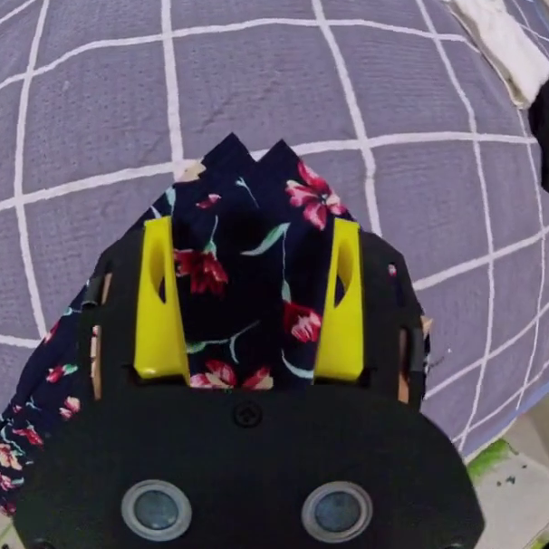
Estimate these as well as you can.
what depth is the surface at x=205, y=251 at The distance from the camera to the surface at x=205, y=251 is 0.213m.
The surface at x=72, y=55 to the surface at x=442, y=327, how far? The surface at x=72, y=55 and the surface at x=442, y=327 are 0.550m apart.
Which is farther out, the surface at x=380, y=141 or the surface at x=442, y=327? Comparing the surface at x=380, y=141 with the surface at x=442, y=327, the object at greater depth is the surface at x=442, y=327.
Which is farther from the spot the photo was taken from, the surface at x=132, y=110 or the surface at x=418, y=223? Comparing the surface at x=418, y=223 and the surface at x=132, y=110, the more distant object is the surface at x=418, y=223.
